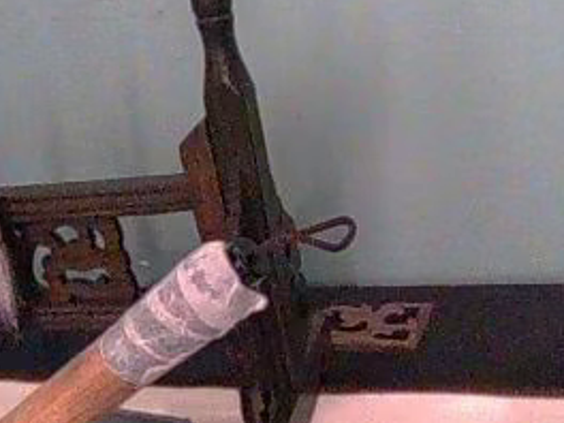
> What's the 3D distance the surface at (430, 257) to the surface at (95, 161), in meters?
0.177 meters
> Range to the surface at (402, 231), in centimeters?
40.2 centimeters
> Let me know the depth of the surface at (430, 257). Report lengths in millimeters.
403 millimeters
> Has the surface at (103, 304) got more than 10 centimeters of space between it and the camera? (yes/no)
Yes
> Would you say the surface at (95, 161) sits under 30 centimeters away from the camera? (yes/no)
No
